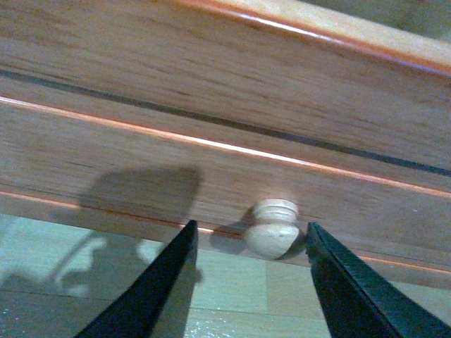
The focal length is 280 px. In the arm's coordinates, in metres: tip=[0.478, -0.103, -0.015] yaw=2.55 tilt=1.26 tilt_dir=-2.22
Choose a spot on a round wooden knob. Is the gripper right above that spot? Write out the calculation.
Round wooden knob: pixel (274, 231)
Where the gripper would land: (249, 232)
Gap right in the picture ~ 0.006 m
Gap up in the picture ~ -0.005 m
Picture right, in the arm's axes = (cos(yaw), sin(yaw)) = (cos(2.55), sin(2.55)) = (-0.830, 0.558)
Picture up, in the arm's axes = (-sin(yaw), cos(yaw)) = (-0.558, -0.830)
Move = gap right * picture right + gap up * picture up = 0.006 * (-0.830, 0.558) + (-0.005) * (-0.558, -0.830) = (-0.002, 0.007) m
New position = tip + move = (0.478, -0.103) + (-0.002, 0.007) = (0.476, -0.096) m
Distance to move = sqrt((-0.002)**2 + 0.007**2) = 0.007 m
Lined up (within 0.02 m)? 0.007 < 0.02, so yes
